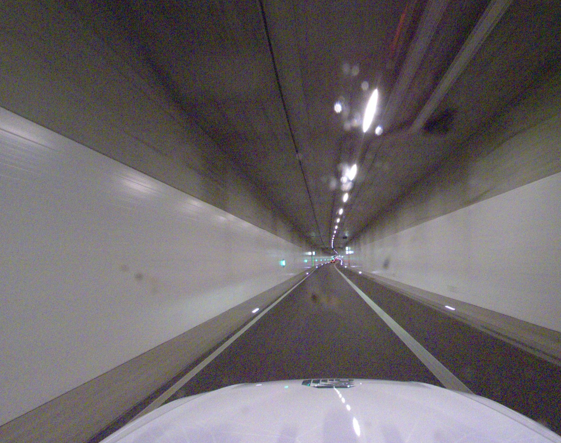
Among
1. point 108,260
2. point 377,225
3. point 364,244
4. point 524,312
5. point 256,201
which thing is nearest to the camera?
point 108,260

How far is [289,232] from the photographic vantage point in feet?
90.0

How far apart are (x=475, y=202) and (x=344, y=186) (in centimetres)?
734

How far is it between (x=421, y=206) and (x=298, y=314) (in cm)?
877

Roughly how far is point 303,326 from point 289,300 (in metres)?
4.60

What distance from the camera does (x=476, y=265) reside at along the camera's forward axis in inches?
340

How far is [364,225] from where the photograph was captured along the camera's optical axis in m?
34.0

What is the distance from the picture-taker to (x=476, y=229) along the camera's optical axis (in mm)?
8692

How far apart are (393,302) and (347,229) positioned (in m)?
27.9

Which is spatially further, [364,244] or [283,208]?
[364,244]

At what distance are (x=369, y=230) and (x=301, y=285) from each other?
1551cm

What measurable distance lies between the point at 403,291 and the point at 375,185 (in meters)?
5.21

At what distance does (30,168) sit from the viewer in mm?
3867

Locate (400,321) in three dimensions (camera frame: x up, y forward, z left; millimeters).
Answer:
(-2324, 7034, -2864)

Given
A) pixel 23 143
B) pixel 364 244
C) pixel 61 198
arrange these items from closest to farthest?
pixel 23 143 < pixel 61 198 < pixel 364 244

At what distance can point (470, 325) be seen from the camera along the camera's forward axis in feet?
20.6

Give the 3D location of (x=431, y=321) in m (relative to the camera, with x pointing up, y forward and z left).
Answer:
(-2.31, 6.88, -3.56)

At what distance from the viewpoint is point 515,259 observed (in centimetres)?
673

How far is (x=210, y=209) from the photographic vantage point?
29.5 ft

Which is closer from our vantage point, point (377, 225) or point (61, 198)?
point (61, 198)

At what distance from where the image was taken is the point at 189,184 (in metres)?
7.82

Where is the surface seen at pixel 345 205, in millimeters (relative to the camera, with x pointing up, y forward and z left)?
(1009, 20738, -4403)
